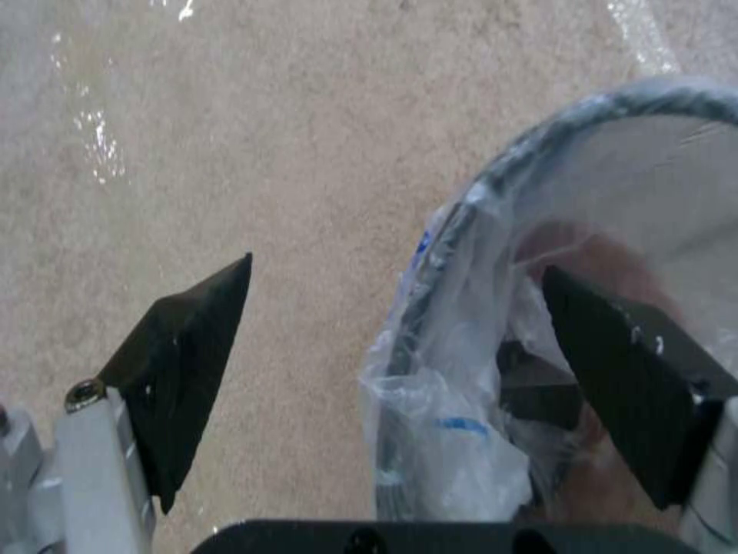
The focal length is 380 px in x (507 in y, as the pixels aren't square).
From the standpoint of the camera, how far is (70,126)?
428 mm

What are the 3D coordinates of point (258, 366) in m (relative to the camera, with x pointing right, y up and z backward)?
(-0.116, -0.072, -0.395)

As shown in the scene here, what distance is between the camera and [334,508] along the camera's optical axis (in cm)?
37.9

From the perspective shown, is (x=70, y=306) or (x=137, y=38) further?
(x=137, y=38)

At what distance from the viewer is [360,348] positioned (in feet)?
1.30

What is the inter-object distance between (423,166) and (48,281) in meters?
0.42

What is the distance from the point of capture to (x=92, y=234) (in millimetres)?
413

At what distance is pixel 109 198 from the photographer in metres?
0.42

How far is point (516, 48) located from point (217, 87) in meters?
0.35

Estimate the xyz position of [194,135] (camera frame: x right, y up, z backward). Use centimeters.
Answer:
(-19.8, 11.9, -42.3)

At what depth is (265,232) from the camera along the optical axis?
409 millimetres

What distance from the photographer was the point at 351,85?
426 mm

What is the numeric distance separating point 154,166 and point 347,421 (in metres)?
0.30

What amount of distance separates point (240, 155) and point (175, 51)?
128 mm

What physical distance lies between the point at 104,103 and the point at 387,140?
1.083 feet

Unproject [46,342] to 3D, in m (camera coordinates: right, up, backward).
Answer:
(-0.348, -0.054, -0.400)

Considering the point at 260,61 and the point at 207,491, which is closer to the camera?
the point at 207,491

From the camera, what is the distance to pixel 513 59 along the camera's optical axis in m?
0.43

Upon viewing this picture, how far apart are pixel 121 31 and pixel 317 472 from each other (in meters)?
0.44

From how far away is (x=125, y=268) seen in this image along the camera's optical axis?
40.8 cm
